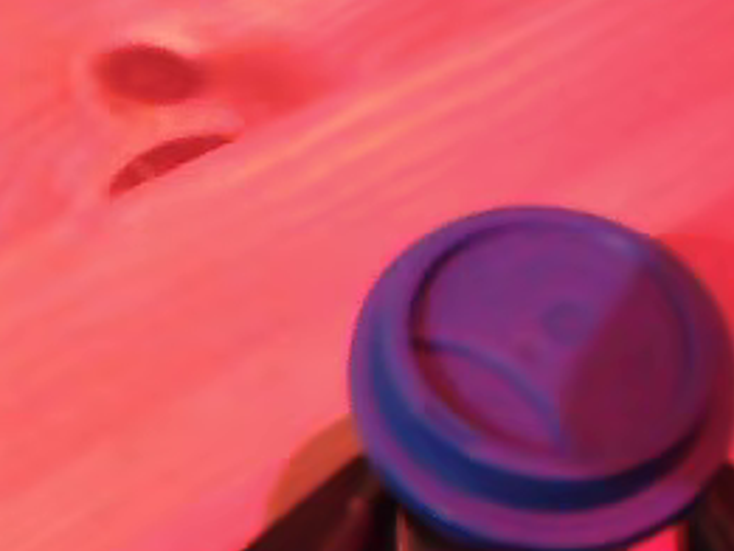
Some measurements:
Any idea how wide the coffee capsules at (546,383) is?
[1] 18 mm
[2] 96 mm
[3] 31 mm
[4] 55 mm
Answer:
[3] 31 mm
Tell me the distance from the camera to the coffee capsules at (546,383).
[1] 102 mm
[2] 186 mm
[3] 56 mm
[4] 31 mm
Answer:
[1] 102 mm
